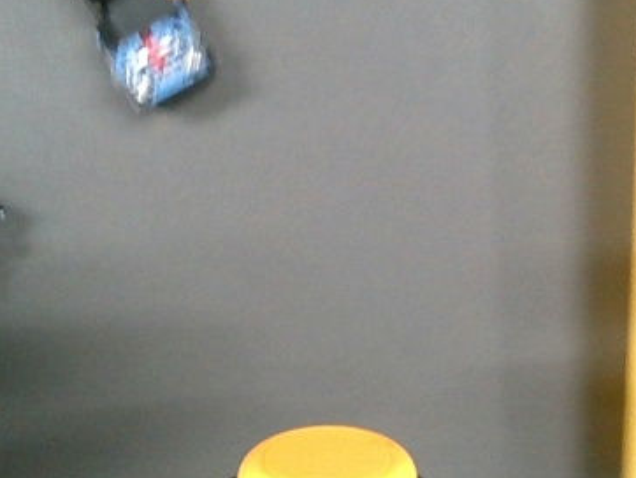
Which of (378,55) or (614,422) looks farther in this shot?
(614,422)

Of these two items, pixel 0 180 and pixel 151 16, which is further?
pixel 0 180

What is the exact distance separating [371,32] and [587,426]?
21.6 centimetres

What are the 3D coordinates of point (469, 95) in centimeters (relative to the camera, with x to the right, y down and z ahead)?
(6.7, -6.2, 29.9)

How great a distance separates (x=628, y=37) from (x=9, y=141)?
10.66 inches

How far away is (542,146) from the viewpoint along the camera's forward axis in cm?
30.3

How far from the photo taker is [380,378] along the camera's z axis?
0.322m

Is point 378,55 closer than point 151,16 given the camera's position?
No

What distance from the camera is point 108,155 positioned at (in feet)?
0.991

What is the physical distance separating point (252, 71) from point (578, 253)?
17.0cm

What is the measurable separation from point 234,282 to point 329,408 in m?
0.077

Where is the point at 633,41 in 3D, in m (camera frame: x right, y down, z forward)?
(0.138, -0.086, 0.295)

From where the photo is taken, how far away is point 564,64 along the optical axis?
29.7 cm

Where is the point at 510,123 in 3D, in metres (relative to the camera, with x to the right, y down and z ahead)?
(0.085, -0.051, 0.301)

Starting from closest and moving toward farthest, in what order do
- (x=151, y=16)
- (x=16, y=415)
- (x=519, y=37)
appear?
(x=151, y=16) → (x=519, y=37) → (x=16, y=415)

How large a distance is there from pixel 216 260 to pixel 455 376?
12.6cm

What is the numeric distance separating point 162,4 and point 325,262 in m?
0.126

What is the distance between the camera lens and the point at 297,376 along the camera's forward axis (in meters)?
0.321

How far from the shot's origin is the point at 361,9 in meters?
0.293

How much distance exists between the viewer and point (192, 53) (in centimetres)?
27.1

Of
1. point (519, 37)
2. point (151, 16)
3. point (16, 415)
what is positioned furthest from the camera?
point (16, 415)

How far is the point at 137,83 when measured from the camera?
26.9 centimetres

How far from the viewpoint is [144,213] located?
0.307 m
